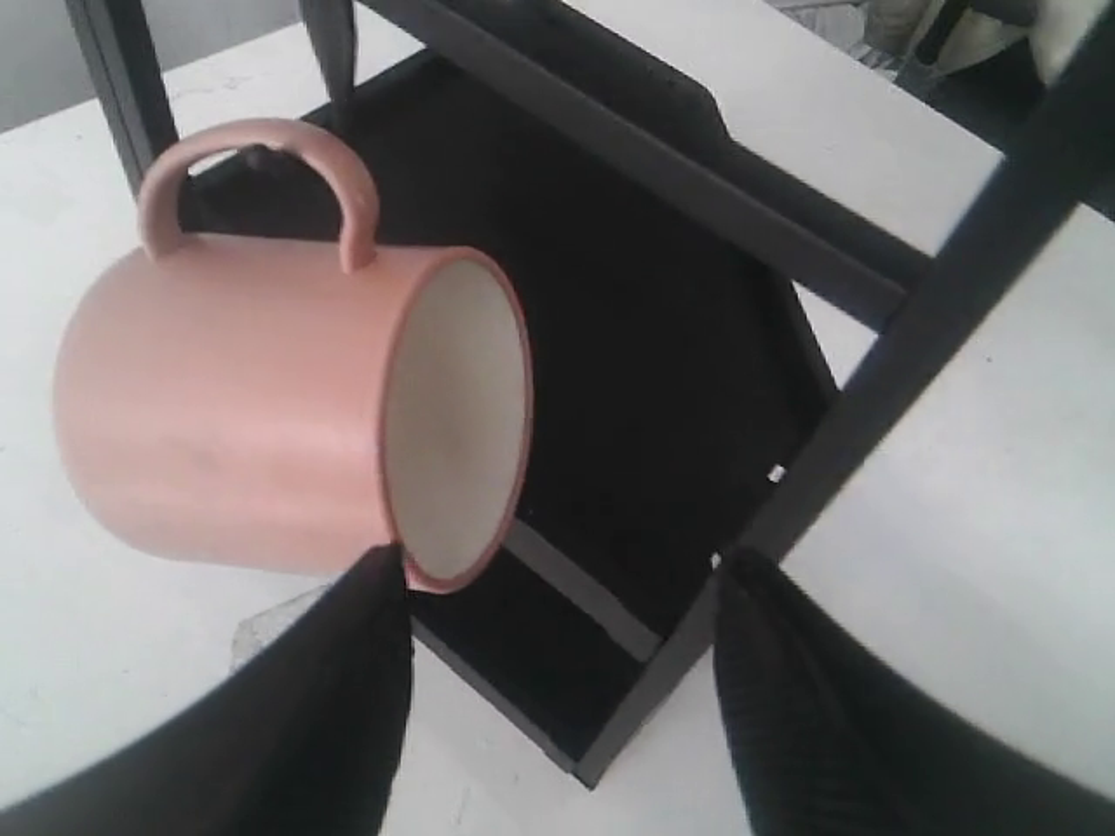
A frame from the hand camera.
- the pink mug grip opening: 11.5 cm
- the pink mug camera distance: 18.3 cm
